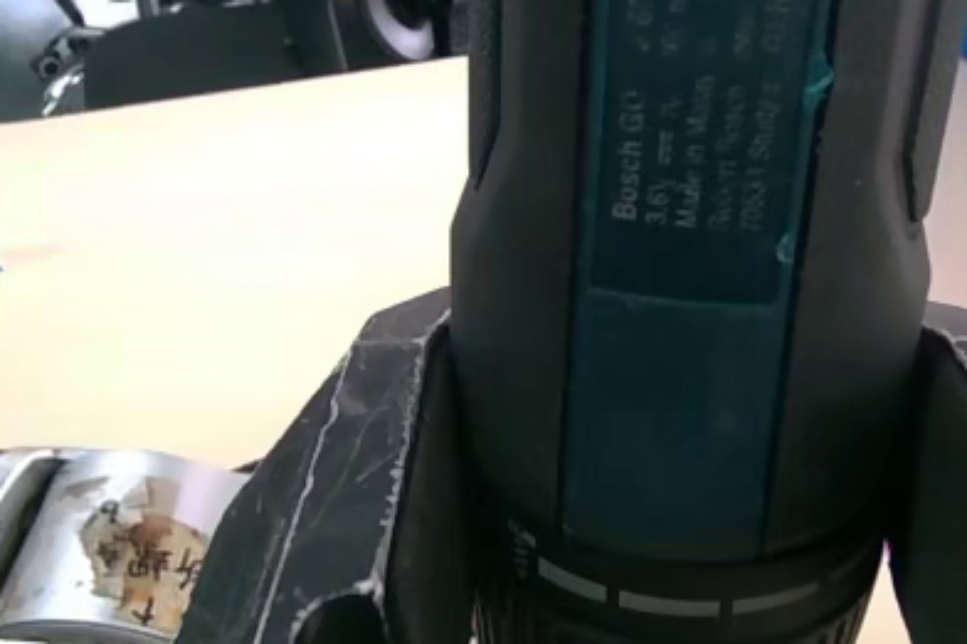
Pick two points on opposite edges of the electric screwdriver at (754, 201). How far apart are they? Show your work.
Physical size ≈ 3.2 cm
Edge pixels: (464, 192), (927, 207)
Size in the image = √((927 − 464)² + (207 − 192)²) = 463 px
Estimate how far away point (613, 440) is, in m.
0.069
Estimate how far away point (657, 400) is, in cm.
6.7
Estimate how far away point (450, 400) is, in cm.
7.7
